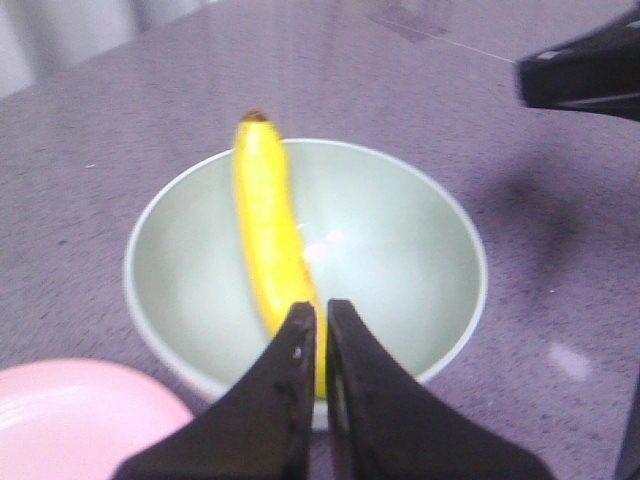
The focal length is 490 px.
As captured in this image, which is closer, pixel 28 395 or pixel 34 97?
pixel 28 395

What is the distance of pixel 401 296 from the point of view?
0.34 meters

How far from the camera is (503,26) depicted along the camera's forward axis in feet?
2.38

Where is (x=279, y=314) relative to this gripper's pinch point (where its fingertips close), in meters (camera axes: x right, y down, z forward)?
(-0.024, 0.022, 0.169)

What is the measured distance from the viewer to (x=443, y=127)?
21.13 inches

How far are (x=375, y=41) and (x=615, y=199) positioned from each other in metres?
0.36

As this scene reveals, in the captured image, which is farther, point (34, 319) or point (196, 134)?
point (196, 134)

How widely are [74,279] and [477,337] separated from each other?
0.954ft

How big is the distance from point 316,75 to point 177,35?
0.19 m

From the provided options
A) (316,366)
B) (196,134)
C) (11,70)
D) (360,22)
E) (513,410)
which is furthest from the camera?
(360,22)

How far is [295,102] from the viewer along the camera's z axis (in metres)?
0.55

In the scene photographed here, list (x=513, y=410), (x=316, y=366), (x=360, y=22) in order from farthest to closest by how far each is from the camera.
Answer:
(x=360, y=22) > (x=513, y=410) > (x=316, y=366)

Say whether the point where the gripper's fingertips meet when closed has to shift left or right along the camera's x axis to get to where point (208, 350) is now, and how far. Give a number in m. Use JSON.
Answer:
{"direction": "left", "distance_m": 0.064}

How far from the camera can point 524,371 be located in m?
0.34

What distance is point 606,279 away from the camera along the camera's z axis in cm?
40.1

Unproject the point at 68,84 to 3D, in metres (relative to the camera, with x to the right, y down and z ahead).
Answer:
(-0.272, -0.146, 0.537)

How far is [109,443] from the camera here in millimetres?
272

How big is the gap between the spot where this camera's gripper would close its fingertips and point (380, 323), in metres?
0.22

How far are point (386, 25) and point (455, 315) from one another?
0.54 m

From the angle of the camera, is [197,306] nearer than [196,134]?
Yes

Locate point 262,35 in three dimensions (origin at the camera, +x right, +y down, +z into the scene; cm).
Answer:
(-7.7, -24.4, 65.5)

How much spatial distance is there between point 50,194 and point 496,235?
0.38 metres

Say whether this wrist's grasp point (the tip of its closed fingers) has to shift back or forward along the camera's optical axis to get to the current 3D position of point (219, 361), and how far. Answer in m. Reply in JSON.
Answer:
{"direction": "forward", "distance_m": 0.167}

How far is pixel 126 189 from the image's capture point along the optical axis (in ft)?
1.41

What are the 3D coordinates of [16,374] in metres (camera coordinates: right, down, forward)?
(-0.178, 0.090, 0.291)

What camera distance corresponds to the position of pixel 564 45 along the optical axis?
0.25 m

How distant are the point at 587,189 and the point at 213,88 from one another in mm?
403
